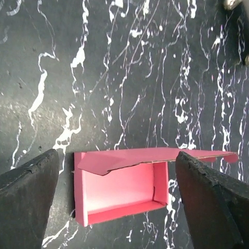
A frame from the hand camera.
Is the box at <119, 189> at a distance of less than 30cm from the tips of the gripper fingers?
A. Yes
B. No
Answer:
A
